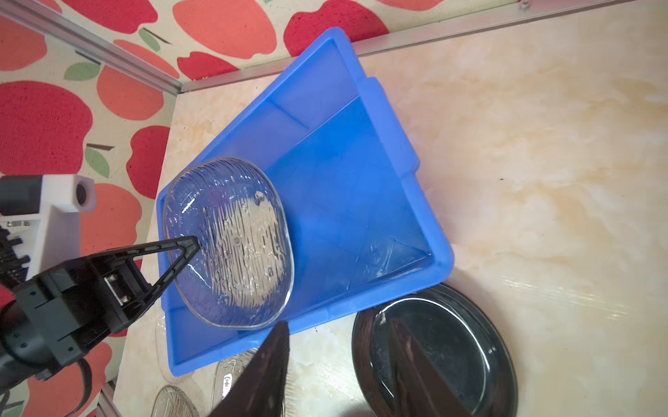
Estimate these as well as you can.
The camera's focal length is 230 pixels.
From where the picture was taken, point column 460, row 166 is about 25.1 cm away.
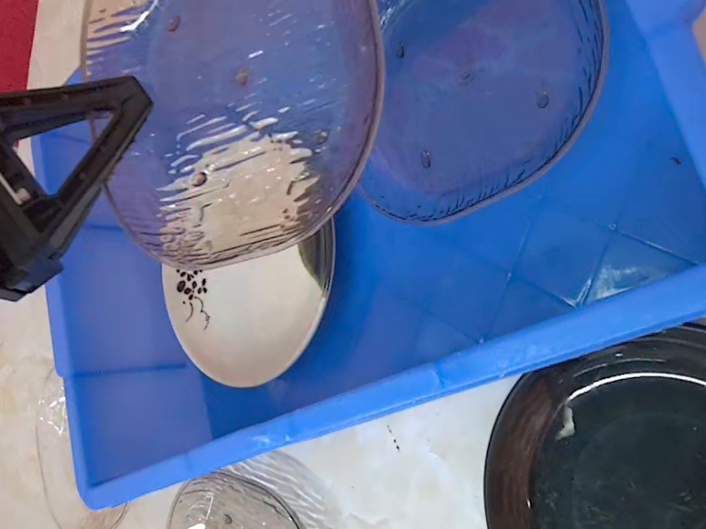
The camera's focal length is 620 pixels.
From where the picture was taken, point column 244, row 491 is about 41.0 cm away.
